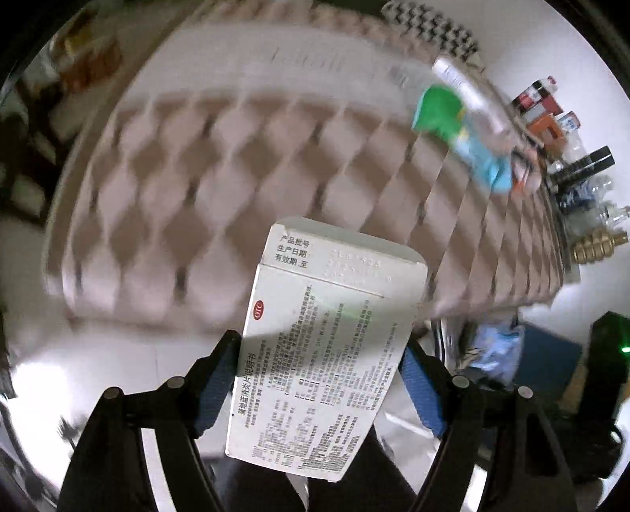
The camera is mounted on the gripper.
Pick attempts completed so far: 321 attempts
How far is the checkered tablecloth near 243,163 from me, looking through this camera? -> About 0.210 m.
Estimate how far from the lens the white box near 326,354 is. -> About 0.093 m.
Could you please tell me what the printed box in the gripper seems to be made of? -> It seems to be made of thin cardboard.
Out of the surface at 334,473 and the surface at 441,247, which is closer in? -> The surface at 334,473.
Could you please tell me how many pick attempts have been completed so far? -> So far, 321 attempts have been completed.
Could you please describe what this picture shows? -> A black gripper holds a white box printed with Chinese text in front of a table with a pink and brown diamond-patterned cover, with bottles and other items along the table's right side.
